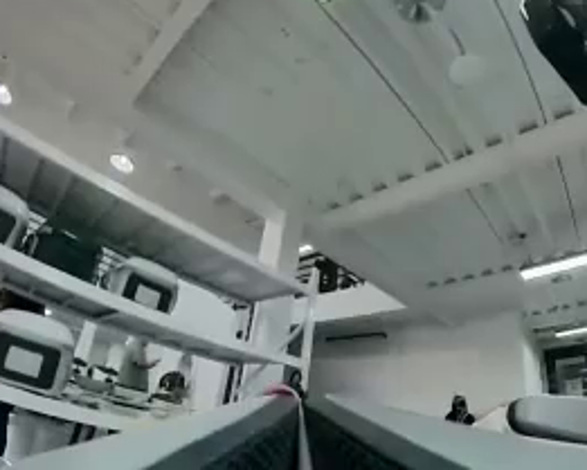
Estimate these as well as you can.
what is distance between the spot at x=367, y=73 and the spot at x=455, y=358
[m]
Straight line: 4.589 m.

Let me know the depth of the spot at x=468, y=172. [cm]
About 229.7 cm.

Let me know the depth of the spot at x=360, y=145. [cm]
About 244.5 cm.

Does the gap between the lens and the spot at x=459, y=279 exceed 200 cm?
Yep.

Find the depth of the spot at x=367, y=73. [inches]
Somewhere near 75.4 in.

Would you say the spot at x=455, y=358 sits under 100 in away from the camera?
Nope.

